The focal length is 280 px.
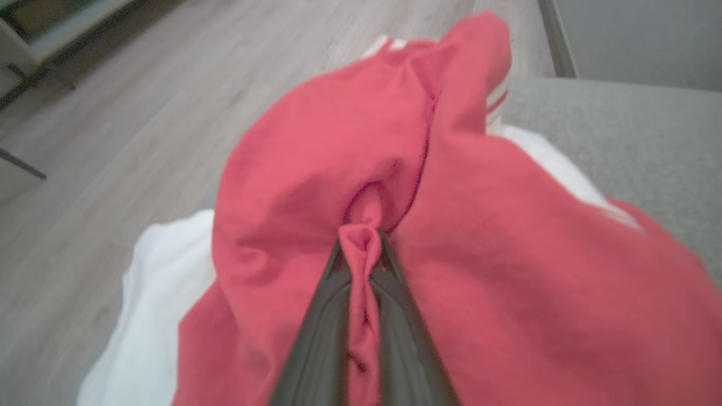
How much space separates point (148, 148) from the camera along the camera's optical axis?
808 mm

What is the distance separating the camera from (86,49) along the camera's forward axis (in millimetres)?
1295

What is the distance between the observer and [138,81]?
104.1 centimetres

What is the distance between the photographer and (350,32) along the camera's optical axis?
102.9 cm

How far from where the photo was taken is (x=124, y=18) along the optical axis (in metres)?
1.442

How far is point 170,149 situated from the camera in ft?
2.600

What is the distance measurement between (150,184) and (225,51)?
0.668 m

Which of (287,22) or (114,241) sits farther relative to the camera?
(287,22)

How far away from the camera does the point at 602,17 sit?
0.479 metres

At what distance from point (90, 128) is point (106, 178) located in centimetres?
31.9

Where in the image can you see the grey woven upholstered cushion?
[632, 136]

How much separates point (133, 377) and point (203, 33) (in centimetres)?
152.9

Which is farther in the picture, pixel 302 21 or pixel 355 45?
pixel 302 21

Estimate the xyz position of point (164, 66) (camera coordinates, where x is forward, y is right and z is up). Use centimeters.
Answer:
(107.4, -79.4, 60.0)

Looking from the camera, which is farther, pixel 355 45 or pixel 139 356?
pixel 355 45

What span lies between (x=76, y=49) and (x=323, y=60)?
1410 millimetres

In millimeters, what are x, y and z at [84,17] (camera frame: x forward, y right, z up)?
(1074, -1174, 840)

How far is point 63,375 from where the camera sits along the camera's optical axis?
489 mm
